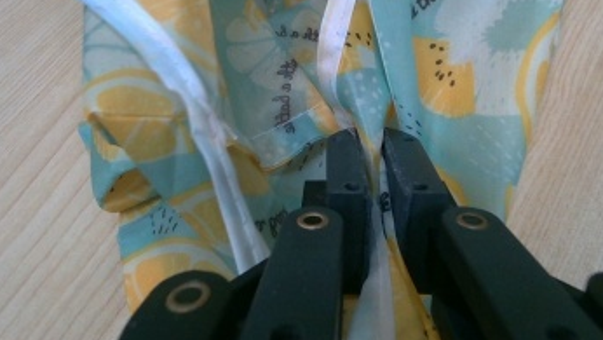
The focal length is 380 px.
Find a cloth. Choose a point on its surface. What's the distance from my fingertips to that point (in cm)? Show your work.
Where the fingertips would meet: pixel (363, 164), depth ~ 11.4 cm
Cloth: pixel (237, 67), depth ~ 12.9 cm
Forward = object depth - fingertip depth = 12.9 - 11.4 = 1.5 cm
Right of the fingertips ~ -4.2 cm
Down from the fingertips ~ -3.2 cm
Total distance = sqrt(forward**2 + right**2 + down**2) = sqrt(1.5**2 + (-4.2)**2 + (-3.2)**2) = 5.5 cm
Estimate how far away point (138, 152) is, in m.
0.098
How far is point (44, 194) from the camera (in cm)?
14.2
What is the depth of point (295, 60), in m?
0.136
